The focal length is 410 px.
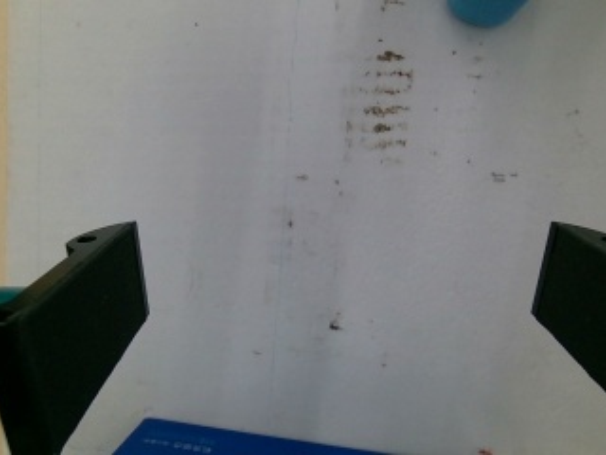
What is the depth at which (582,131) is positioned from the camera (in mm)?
253

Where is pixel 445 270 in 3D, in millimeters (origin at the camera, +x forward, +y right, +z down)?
(268, 93, 28)

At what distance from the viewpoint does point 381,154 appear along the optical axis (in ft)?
0.873

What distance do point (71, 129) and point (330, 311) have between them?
0.220 m

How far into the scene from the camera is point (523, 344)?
0.268 meters

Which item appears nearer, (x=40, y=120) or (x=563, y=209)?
(x=563, y=209)

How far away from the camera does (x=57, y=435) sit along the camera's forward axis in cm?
6.4

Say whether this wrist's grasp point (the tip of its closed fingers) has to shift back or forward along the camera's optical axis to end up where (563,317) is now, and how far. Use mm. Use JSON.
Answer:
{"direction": "back", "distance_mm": 22}

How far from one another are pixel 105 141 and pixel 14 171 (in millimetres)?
73

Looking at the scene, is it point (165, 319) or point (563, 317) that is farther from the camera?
point (165, 319)

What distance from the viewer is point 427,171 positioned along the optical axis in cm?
26.4

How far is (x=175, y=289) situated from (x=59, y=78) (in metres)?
0.167

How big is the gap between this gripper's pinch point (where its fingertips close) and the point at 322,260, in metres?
0.163

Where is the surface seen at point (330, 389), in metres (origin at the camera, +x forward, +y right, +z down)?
(0.283, 0.019, 0.112)

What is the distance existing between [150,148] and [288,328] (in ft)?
0.510

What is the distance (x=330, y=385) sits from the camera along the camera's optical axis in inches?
11.15

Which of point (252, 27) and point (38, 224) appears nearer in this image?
point (252, 27)

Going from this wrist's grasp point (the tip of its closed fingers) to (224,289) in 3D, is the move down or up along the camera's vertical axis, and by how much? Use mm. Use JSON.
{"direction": "down", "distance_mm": 35}

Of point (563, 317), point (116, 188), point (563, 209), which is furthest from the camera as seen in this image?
point (116, 188)

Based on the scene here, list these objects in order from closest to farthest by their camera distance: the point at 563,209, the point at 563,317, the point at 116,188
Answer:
1. the point at 563,317
2. the point at 563,209
3. the point at 116,188

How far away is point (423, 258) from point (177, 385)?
0.195m

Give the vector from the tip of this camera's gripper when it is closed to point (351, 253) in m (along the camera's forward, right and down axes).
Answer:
(0.160, 0.022, 0.010)

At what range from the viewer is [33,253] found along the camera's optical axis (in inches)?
11.69

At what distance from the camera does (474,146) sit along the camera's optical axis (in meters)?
0.260

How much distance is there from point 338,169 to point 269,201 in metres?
0.050

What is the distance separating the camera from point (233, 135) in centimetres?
27.5

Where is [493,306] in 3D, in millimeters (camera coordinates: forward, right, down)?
(267, 124, 51)
